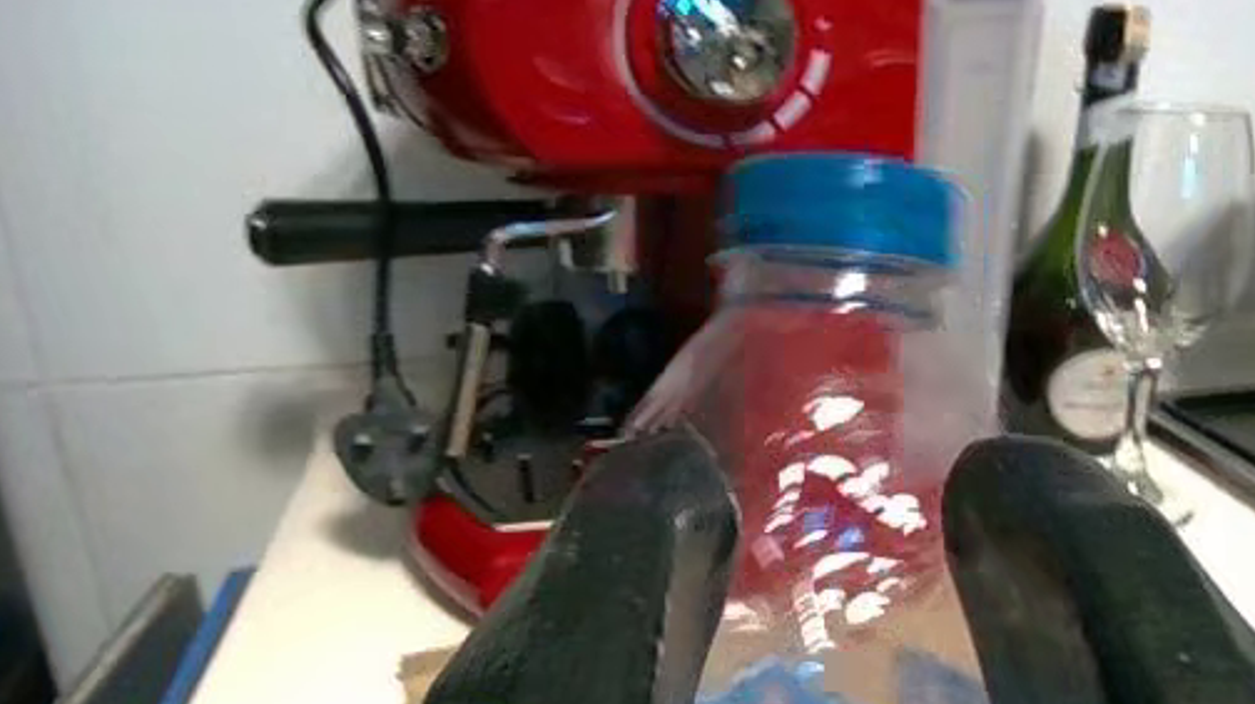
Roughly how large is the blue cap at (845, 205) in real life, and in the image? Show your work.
True size ≈ 3.1 cm
Opposite edges: (731, 195), (956, 215)
Size in pixels = sqrt((956 - 731)^2 + (215 - 195)^2) = 226 px
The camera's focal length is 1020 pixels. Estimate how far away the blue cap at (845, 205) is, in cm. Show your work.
Distance from the camera = focal length * true size / size in pixels = 1020 * 3.1 / 226 = 14.0 cm
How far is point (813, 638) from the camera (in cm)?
11.0
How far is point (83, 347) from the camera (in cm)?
52.9
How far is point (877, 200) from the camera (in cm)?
13.2
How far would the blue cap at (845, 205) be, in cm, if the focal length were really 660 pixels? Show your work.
Distance from the camera = focal length * true size / size in pixels = 660 * 3.1 / 226 = 9.1 cm
